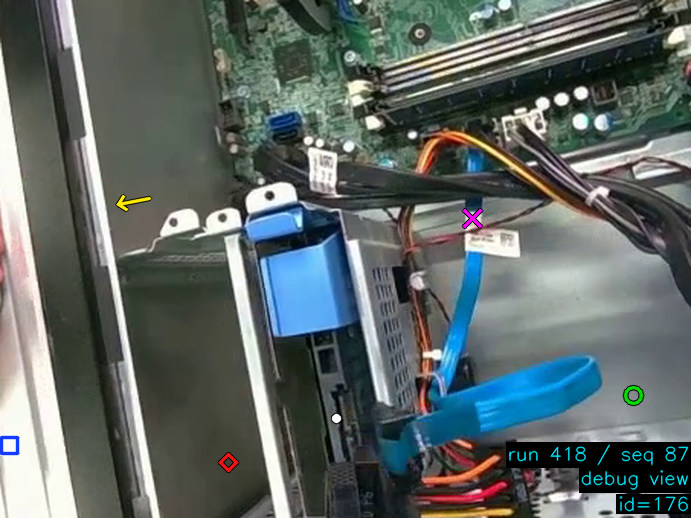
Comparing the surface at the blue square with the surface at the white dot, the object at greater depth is the surface at the blue square.
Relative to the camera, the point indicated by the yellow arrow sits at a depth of 8.3 inches.
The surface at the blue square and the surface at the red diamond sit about 9.6 inches from each other.
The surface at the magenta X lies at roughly 10.6 inches from the camera.
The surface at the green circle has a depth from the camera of 12.1 inches.
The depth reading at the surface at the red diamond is 10.9 inches.
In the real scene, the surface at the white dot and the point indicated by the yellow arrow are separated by 4.2 inches, point to point.
